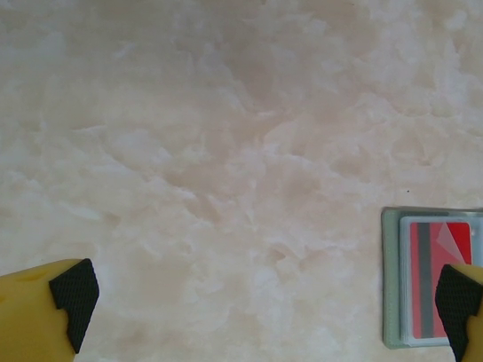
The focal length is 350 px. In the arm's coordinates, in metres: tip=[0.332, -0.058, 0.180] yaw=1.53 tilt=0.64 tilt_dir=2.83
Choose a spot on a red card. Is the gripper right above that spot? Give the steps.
Red card: pixel (429, 263)
Where the gripper would land: (220, 233)
Gap right in the image ≈ 0.160 m
Gap up in the image ≈ -0.022 m
Image right, in the arm's axes = (cos(yaw), sin(yaw)) = (cos(1.53), sin(1.53)) = (0.041, 0.999)
Image up, in the arm's axes = (-sin(yaw), cos(yaw)) = (-0.999, 0.041)
Move = gap right · image right + gap up · image up = 0.160 · (0.041, 0.999) + (-0.022) · (-0.999, 0.041) = (0.029, 0.159) m
Target = tip + move = (0.332, -0.058) + (0.029, 0.159) = (0.361, 0.101) m
Distance to move = √(0.029² + 0.159²) = 0.162 m
Lined up (within 0.02 m)? 0.162 ≥ 0.02, so no
